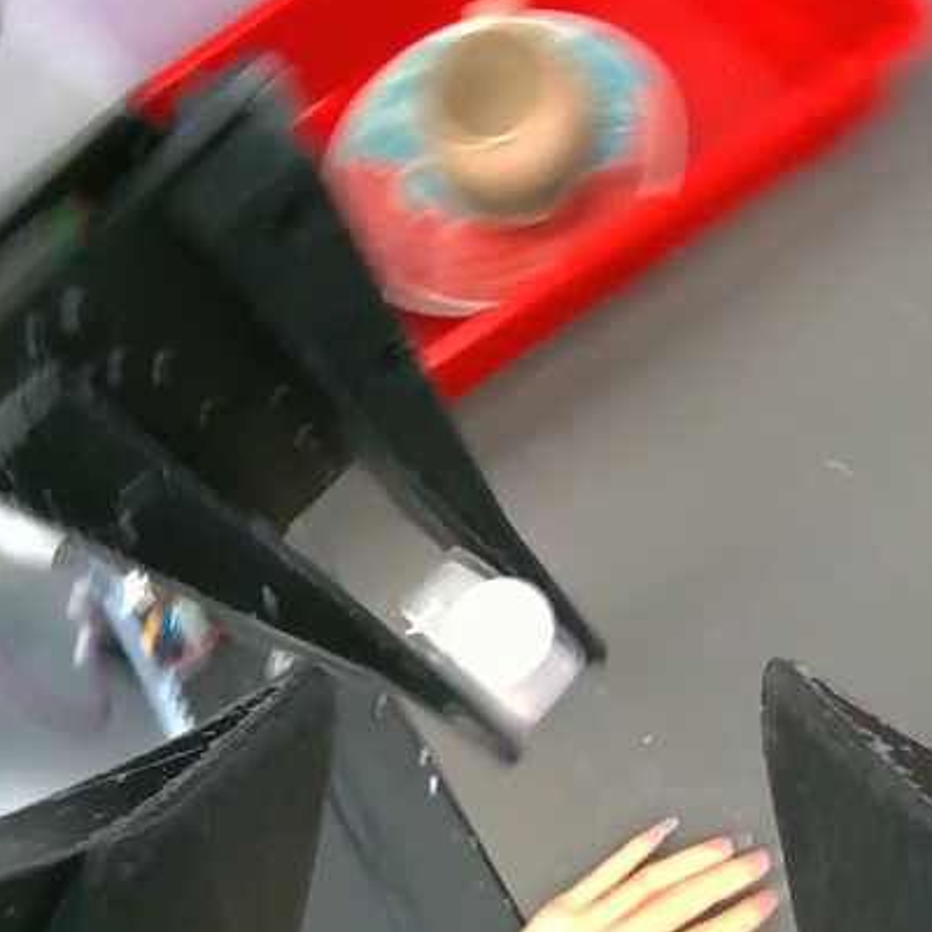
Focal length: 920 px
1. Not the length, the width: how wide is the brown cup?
10.6cm
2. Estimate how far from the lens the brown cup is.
53.8cm.
